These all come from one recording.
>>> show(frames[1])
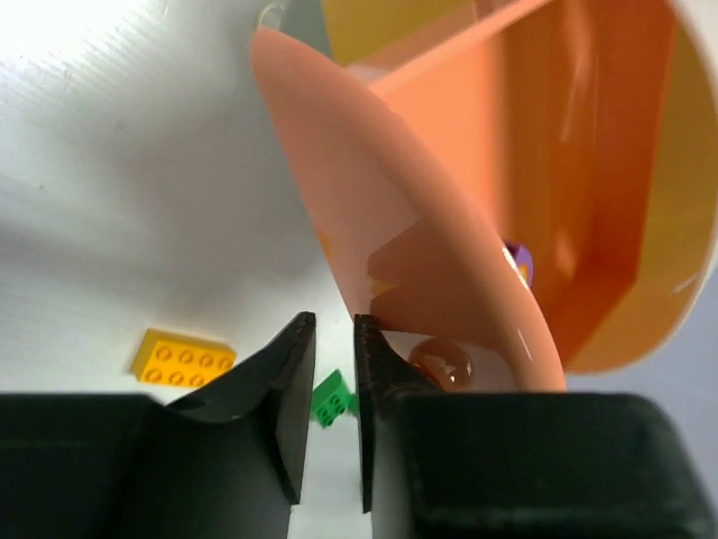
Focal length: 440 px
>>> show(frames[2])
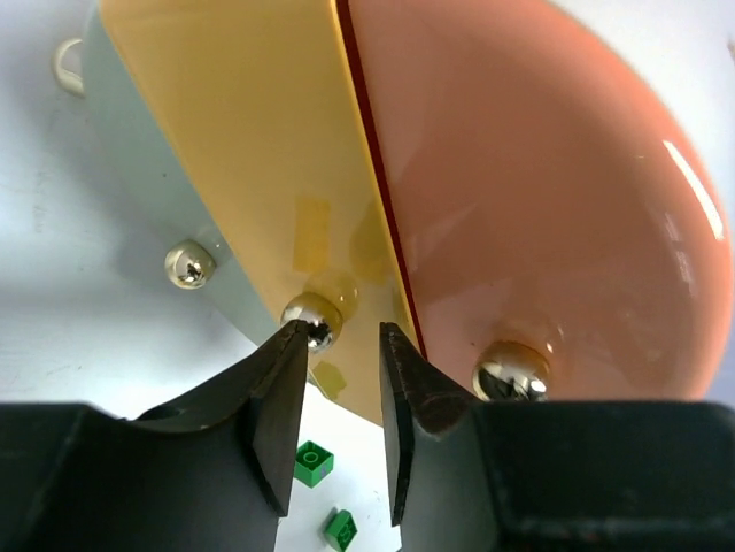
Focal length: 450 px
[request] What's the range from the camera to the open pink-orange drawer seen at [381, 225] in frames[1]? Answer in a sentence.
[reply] The open pink-orange drawer seen at [381, 225] in frames[1] has a depth from the camera of 108 millimeters.
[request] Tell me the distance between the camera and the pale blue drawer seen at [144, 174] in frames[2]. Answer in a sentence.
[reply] The distance between the lens and the pale blue drawer seen at [144, 174] in frames[2] is 183 millimeters.
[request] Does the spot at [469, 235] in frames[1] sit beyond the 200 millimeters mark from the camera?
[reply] No
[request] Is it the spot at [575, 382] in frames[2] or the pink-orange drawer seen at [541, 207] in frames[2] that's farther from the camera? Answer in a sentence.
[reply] Between the spot at [575, 382] in frames[2] and the pink-orange drawer seen at [541, 207] in frames[2], the greater distance from the camera belongs to the spot at [575, 382] in frames[2].
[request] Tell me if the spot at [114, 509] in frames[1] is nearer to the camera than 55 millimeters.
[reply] Yes
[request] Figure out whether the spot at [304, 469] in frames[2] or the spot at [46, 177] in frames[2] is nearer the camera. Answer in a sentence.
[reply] Comparing the spot at [46, 177] in frames[2] with the spot at [304, 469] in frames[2], the nearer to the camera is the spot at [46, 177] in frames[2].
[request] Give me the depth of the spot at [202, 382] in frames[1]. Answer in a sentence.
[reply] The spot at [202, 382] in frames[1] appears at a camera distance of 313 millimeters.
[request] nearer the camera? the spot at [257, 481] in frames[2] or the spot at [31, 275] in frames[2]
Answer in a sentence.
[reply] From the camera's viewpoint, the closer of the spot at [257, 481] in frames[2] and the spot at [31, 275] in frames[2] is the spot at [257, 481] in frames[2].
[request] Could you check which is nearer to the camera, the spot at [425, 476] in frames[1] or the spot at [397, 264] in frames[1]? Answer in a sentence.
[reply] Between the spot at [425, 476] in frames[1] and the spot at [397, 264] in frames[1], the one that comes first in depth is the spot at [425, 476] in frames[1].
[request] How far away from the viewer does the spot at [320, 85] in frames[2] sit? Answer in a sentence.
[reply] Measured from the camera, the spot at [320, 85] in frames[2] is 102 millimeters away.
